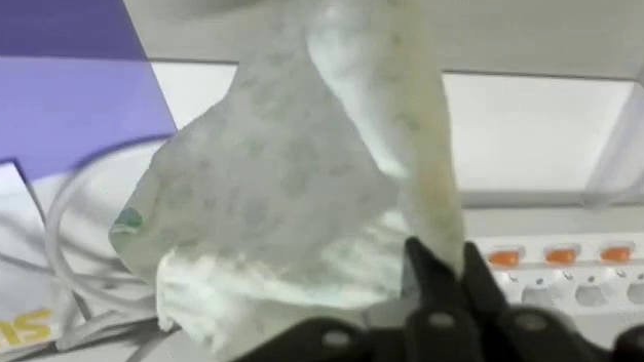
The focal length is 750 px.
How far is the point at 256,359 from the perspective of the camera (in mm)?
114

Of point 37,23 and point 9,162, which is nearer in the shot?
point 37,23

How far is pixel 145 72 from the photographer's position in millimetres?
426

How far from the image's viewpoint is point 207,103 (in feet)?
1.459

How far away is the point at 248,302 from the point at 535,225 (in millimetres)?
370

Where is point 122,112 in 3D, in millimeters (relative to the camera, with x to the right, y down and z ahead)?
(-116, -40, 439)

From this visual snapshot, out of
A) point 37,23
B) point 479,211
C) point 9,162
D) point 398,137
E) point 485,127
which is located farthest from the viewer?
point 479,211

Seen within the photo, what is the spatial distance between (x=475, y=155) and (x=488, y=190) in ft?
0.115

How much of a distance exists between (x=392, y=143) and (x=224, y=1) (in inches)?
10.59

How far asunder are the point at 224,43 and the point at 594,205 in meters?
0.288

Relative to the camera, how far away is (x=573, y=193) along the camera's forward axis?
54.3 cm

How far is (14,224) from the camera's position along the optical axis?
46.8cm

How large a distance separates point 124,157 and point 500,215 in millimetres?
254

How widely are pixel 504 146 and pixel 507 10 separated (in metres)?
0.099

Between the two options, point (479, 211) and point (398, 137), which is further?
point (479, 211)

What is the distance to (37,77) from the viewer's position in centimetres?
41.7

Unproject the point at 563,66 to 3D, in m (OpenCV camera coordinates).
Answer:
(0.150, -0.071, 0.474)

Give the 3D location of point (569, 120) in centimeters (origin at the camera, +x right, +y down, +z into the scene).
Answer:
(16.3, -4.0, 50.0)

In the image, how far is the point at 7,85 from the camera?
1.366ft

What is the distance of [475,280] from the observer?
0.147 metres

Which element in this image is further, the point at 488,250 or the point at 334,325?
the point at 488,250

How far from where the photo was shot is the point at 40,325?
1.689ft

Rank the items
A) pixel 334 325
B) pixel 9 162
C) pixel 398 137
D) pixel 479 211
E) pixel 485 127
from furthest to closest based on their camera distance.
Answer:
pixel 479 211 > pixel 485 127 > pixel 9 162 > pixel 398 137 > pixel 334 325
